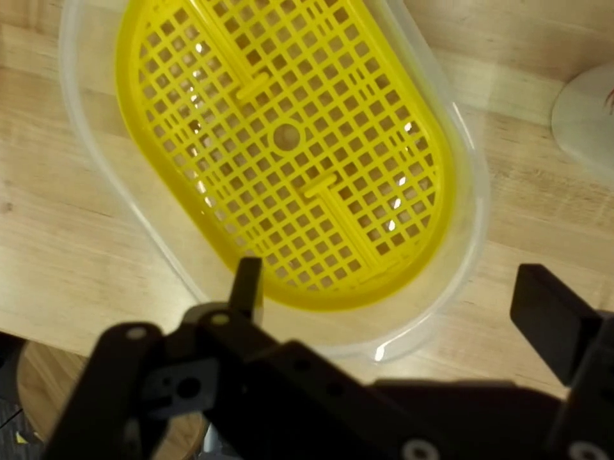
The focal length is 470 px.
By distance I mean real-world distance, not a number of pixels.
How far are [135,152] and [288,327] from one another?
0.528 feet

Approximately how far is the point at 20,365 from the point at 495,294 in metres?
0.78

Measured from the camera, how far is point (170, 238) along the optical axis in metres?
0.34

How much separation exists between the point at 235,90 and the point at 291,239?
0.10 metres

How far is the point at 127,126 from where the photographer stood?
0.974 feet

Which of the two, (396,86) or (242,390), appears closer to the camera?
(242,390)

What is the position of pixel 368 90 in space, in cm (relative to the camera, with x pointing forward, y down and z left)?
(27.9, -8.3, -3.7)

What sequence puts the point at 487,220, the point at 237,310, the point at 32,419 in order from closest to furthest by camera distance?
the point at 237,310 < the point at 487,220 < the point at 32,419

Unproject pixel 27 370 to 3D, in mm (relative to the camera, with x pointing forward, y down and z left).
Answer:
(786, 237, 469)

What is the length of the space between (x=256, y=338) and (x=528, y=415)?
0.06 m

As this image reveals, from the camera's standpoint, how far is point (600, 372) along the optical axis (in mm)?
93

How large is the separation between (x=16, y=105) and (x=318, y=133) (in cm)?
21.0

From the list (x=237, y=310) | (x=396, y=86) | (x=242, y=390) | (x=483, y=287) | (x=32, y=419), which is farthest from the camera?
(x=32, y=419)

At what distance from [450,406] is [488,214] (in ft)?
0.76

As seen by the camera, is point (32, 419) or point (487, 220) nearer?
point (487, 220)

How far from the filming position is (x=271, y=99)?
0.29m

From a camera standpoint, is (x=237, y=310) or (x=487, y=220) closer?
(x=237, y=310)

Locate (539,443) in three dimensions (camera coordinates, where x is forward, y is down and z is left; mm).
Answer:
(82, 37, -41)

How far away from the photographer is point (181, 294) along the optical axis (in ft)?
1.15

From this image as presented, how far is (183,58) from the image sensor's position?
0.955 ft

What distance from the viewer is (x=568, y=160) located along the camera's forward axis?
0.943 ft

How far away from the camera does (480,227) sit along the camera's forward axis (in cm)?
25.0

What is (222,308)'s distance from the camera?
0.12 m
